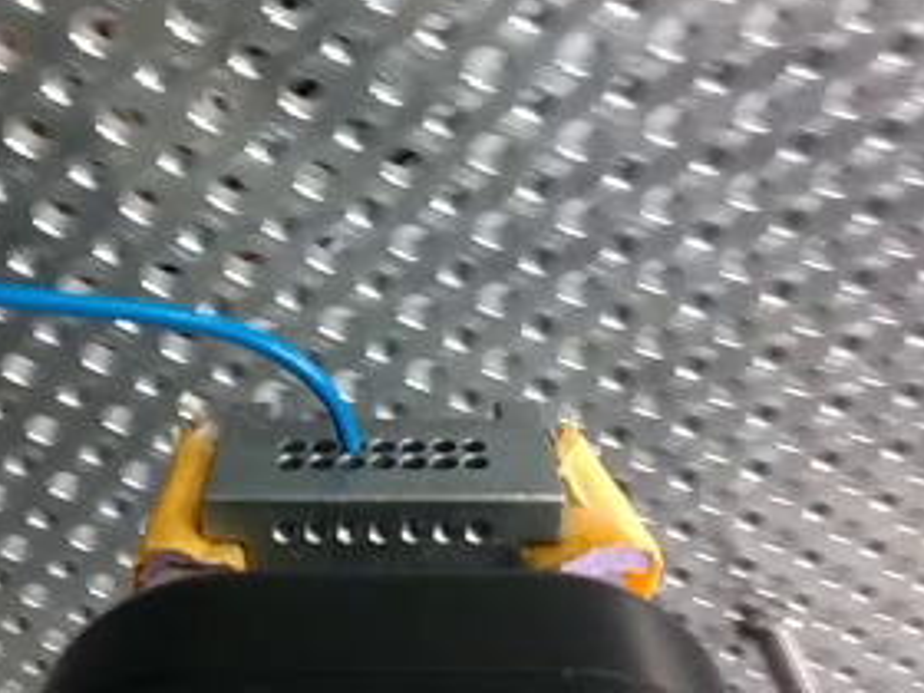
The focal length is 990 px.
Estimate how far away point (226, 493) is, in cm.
11.3
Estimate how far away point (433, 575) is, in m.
0.08
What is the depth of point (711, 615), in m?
0.32
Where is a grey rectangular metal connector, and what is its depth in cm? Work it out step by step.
Position in the image: (443, 499)
Endpoints: (209, 486), (559, 486)
Size in the image = 559 - 209 = 350 px
Actual size ≈ 4.0 cm
Distance = focal length * actual size / size in the image = 990 * 4.0 / 350 = 11.3 cm
